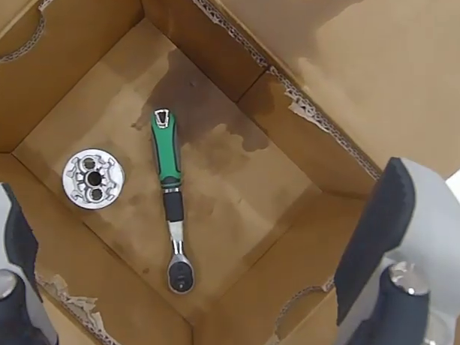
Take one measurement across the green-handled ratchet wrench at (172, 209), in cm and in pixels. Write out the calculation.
True size ≈ 19.7 cm
Opposite edges: (162, 109), (182, 293)
Size in the image = √((182 - 162)² + (293 - 109)²) = 185 px
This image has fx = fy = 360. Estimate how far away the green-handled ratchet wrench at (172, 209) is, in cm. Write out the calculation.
Depth = focal length × true size / size in the image = 360 × 19.7 / 185 = 38.3 cm
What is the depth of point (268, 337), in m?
0.273
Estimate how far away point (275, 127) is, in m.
0.360
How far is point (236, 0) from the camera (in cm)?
25.1
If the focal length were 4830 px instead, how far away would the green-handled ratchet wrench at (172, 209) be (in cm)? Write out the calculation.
Depth = focal length × true size / size in the image = 4830 × 19.7 / 185 = 514.3 cm
